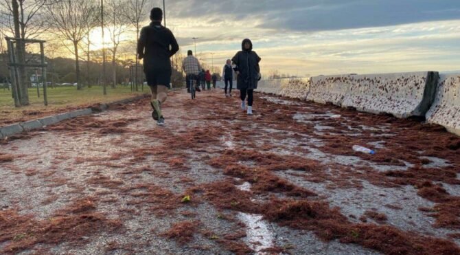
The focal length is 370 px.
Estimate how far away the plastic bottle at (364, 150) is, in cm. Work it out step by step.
Edges: (352, 147), (374, 152)
Real size ~ 31.5 cm
Size in pixels = sqrt((374 - 352)**2 + (152 - 147)**2) = 23 px
Depth = focal length * real size / size in pixels = 370 * 31.5 / 23 = 506.7 cm
